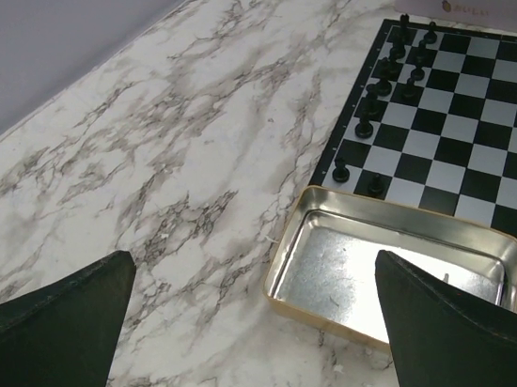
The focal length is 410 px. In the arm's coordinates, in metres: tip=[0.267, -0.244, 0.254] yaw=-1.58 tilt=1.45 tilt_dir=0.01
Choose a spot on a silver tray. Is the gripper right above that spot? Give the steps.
Silver tray: pixel (344, 225)
Where the gripper would land: (309, 377)
Offset right in the picture ≈ 0.044 m
Offset up in the picture ≈ 0.136 m
Picture right, in the arm's axes = (cos(yaw), sin(yaw)) = (cos(-1.58), sin(-1.58)) = (-0.009, -1.000)
Picture up, in the arm's axes = (-sin(yaw), cos(yaw)) = (1.000, -0.009)
Move = offset right × picture right + offset up × picture up = 0.044 × (-0.009, -1.000) + 0.136 × (1.000, -0.009) = (0.136, -0.045) m
New position = tip + move = (0.267, -0.244) + (0.136, -0.045) = (0.403, -0.289) m
Distance to move = √(0.136² + (-0.045)²) = 0.143 m
Lined up (within 0.02 m)? 0.143 ≥ 0.02, so no
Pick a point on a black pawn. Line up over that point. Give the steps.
Black pawn: pixel (342, 172)
Where the gripper would land: (309, 377)
Offset right in the picture ≈ 0.047 m
Offset up in the picture ≈ 0.188 m
Picture right, in the arm's axes = (cos(yaw), sin(yaw)) = (cos(-1.58), sin(-1.58)) = (-0.009, -1.000)
Picture up, in the arm's axes = (-sin(yaw), cos(yaw)) = (1.000, -0.009)
Move = offset right × picture right + offset up × picture up = 0.047 × (-0.009, -1.000) + 0.188 × (1.000, -0.009) = (0.188, -0.049) m
New position = tip + move = (0.267, -0.244) + (0.188, -0.049) = (0.455, -0.293) m
Distance to move = √(0.188² + (-0.049)²) = 0.194 m
Lined up already (within 0.02 m)? 0.194 ≥ 0.02, so no
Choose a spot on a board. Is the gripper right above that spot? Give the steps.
Board: pixel (458, 148)
Where the gripper would land: (309, 377)
Offset right in the picture ≈ 0.166 m
Offset up in the picture ≈ 0.206 m
Picture right, in the arm's axes = (cos(yaw), sin(yaw)) = (cos(-1.58), sin(-1.58)) = (-0.009, -1.000)
Picture up, in the arm's axes = (-sin(yaw), cos(yaw)) = (1.000, -0.009)
Move = offset right × picture right + offset up × picture up = 0.166 × (-0.009, -1.000) + 0.206 × (1.000, -0.009) = (0.205, -0.168) m
New position = tip + move = (0.267, -0.244) + (0.205, -0.168) = (0.472, -0.412) m
Distance to move = √(0.205² + (-0.168)²) = 0.265 m
Lined up (within 0.02 m)? 0.265 ≥ 0.02, so no
